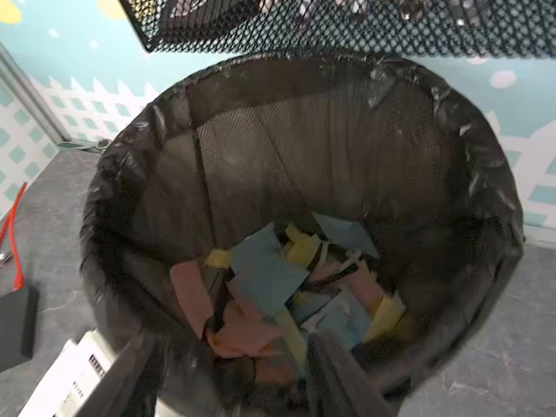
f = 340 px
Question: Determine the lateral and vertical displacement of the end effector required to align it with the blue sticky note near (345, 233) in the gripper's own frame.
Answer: right 136 millimetres / down 162 millimetres

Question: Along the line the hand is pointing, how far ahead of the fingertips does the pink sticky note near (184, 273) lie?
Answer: roughly 206 millimetres

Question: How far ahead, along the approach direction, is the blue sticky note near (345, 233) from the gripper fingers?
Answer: roughly 277 millimetres

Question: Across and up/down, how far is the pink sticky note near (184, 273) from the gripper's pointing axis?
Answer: left 52 millimetres / down 158 millimetres

